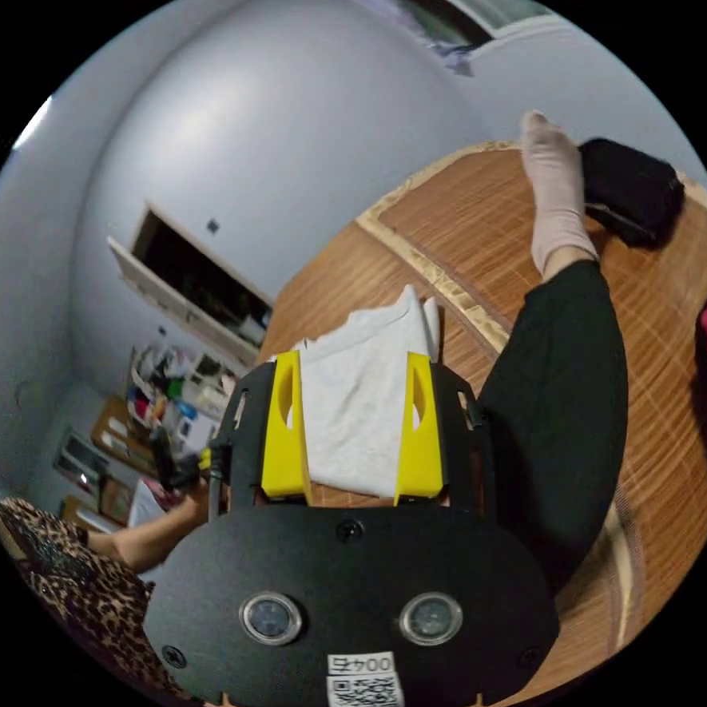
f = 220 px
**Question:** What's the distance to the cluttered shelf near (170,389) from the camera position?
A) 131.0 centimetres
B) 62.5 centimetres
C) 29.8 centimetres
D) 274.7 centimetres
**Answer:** D

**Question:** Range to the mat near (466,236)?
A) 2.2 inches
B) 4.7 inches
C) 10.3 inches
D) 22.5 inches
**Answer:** D

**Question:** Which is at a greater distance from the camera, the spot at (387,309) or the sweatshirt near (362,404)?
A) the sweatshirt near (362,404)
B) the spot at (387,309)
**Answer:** B

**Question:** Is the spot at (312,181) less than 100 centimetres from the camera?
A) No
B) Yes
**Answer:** A

